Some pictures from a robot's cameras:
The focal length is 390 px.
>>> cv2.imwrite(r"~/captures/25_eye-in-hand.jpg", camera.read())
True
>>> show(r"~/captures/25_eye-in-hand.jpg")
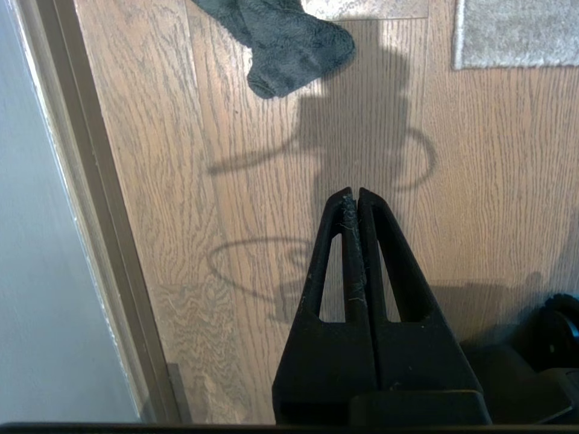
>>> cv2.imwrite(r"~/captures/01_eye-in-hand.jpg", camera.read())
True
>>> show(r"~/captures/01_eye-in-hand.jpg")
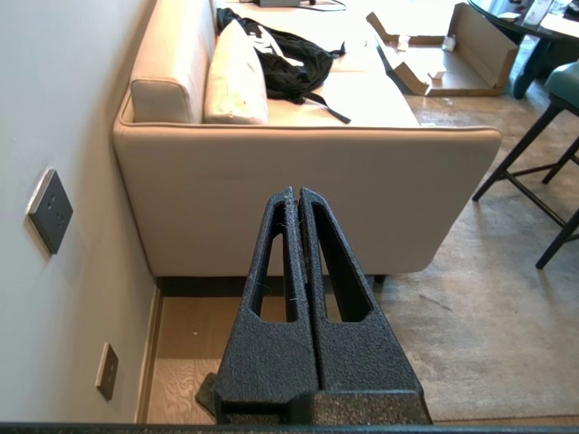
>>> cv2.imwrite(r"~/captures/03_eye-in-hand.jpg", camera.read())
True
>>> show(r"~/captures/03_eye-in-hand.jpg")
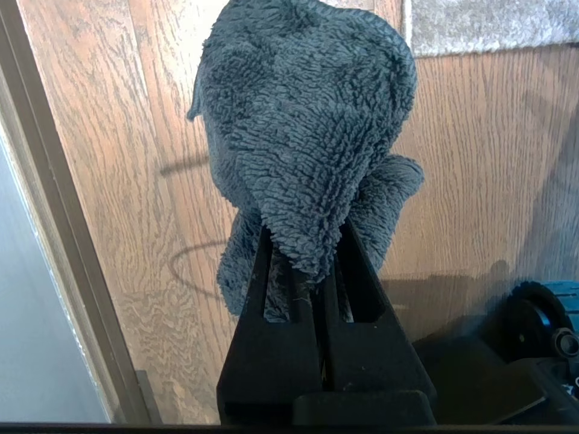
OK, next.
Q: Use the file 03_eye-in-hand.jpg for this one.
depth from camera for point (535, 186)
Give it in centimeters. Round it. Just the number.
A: 50
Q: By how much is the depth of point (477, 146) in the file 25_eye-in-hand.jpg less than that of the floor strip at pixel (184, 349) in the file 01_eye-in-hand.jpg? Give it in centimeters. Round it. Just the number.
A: 70
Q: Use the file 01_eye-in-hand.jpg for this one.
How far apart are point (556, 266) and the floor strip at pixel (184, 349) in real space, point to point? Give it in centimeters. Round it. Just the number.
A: 137
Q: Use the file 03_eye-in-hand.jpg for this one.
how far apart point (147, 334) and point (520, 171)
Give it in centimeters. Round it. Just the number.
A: 55
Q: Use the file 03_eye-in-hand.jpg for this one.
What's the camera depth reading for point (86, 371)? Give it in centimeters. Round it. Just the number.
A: 50
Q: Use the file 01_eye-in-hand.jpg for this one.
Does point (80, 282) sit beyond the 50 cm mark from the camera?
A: Yep.
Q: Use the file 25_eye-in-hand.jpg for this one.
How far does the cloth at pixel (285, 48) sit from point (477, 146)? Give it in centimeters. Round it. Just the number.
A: 25
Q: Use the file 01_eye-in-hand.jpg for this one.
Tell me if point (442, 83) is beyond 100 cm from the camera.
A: Yep.
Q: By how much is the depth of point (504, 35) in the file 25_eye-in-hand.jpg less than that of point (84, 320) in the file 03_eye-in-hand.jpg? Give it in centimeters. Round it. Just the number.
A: 9
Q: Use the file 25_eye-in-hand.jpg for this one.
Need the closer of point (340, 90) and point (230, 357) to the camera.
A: point (340, 90)
